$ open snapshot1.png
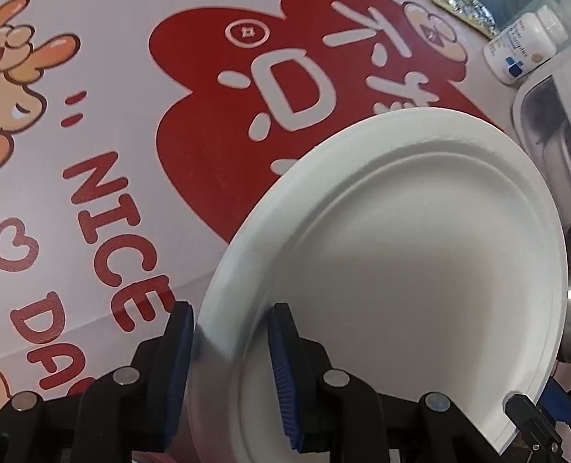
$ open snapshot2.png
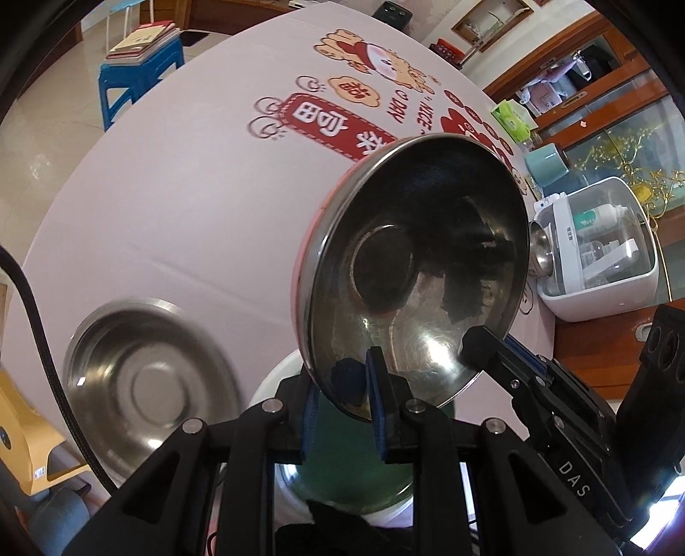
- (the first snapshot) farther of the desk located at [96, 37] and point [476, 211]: the desk located at [96, 37]
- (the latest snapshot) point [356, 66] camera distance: 0.369 meters
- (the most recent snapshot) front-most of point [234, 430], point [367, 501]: point [234, 430]
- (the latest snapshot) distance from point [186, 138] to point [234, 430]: 0.302 meters
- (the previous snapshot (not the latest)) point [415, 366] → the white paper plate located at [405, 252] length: 0.056 meters
